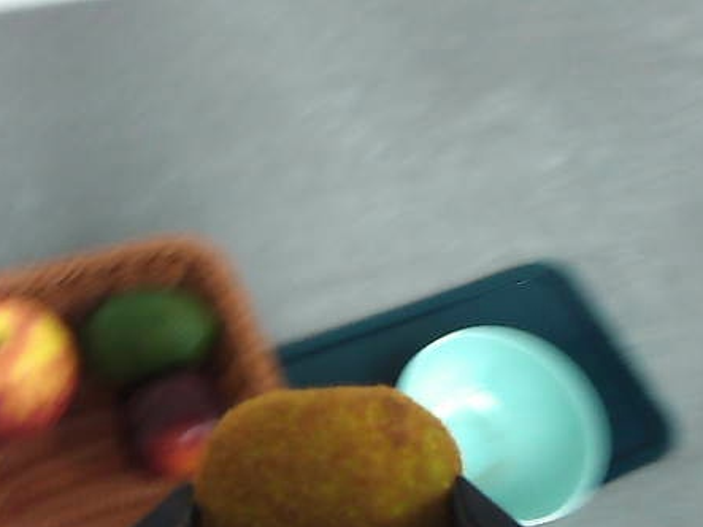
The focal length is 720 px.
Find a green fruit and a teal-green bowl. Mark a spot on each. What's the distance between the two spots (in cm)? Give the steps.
Green fruit: at (143, 332), depth ≈ 39.8 cm
Teal-green bowl: at (524, 415), depth ≈ 47.1 cm
Difference in the image plane ≈ 23.7 cm
Depth difference = 47.1 − 39.8 = 7.3 cm
Total distance = √(difference in the image plane² + depth difference²) = √(23.7² + 7.3²) = 24.8 cm
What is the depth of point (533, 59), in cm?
64.3
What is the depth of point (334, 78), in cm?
59.7
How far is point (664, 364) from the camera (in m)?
0.517
